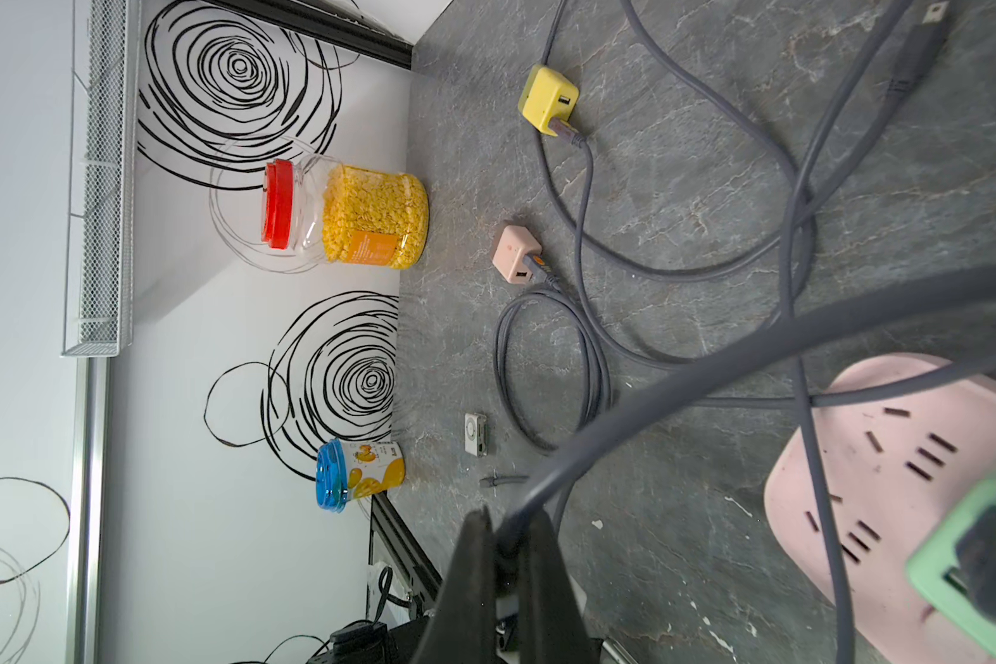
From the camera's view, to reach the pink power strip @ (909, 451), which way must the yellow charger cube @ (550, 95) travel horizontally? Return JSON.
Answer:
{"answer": "right"}
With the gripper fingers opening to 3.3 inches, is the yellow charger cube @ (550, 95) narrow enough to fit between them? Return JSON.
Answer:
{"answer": true}
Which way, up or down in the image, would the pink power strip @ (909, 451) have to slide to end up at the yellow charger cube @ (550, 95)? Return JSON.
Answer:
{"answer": "up"}
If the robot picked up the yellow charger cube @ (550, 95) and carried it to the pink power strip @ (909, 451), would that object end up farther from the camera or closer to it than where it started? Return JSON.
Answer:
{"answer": "closer"}
